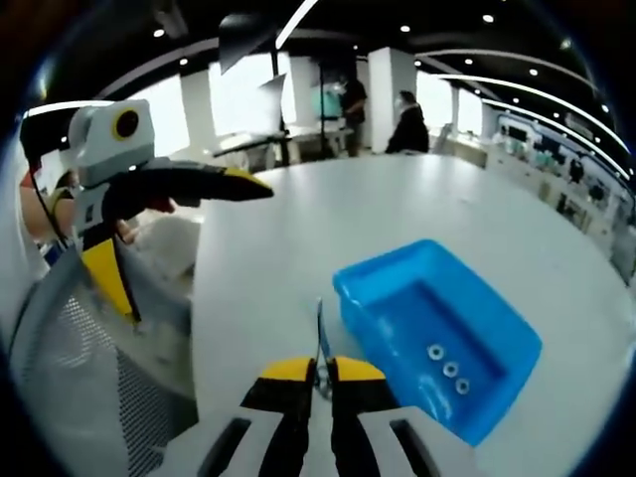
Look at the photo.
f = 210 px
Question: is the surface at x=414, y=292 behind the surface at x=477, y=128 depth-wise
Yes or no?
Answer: No

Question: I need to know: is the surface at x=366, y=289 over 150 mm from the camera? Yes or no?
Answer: Yes

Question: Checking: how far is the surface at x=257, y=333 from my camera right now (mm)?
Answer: About 192 mm

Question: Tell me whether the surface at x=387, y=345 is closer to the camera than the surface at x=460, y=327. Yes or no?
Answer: Yes

